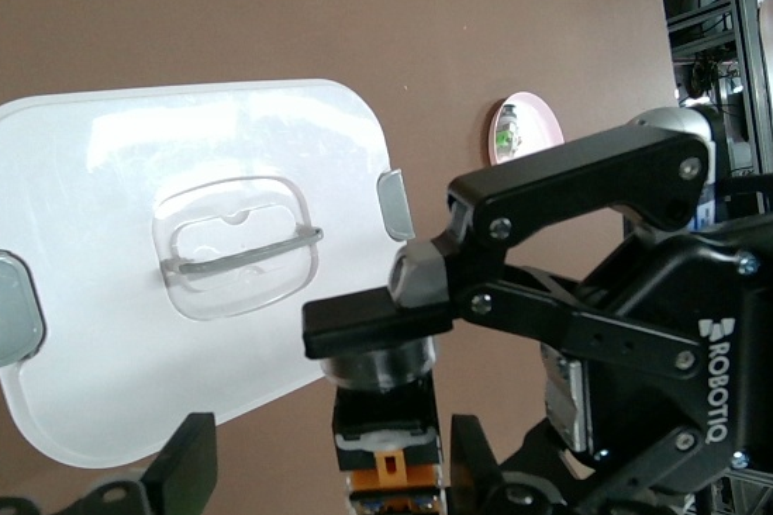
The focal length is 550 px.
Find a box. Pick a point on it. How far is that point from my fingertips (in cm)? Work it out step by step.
Where the fingertips would meet: pixel (331, 455), depth ≈ 16.4 cm
Box: pixel (123, 215), depth ≈ 35.1 cm
Ahead = object depth - fingertip depth = 35.1 - 16.4 = 18.7 cm
Right of the fingertips ≈ -14.6 cm
Down from the fingertips ≈ -8.4 cm
Total distance = sqrt(ahead^2 + right^2 + down^2) = sqrt(18.7^2 + (-14.6)^2 + (-8.4)^2) = 25.2 cm
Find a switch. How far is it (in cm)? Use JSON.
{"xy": [390, 462], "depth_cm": 15.6}
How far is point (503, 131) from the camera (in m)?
0.803
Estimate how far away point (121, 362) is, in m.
0.345
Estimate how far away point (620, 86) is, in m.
1.070
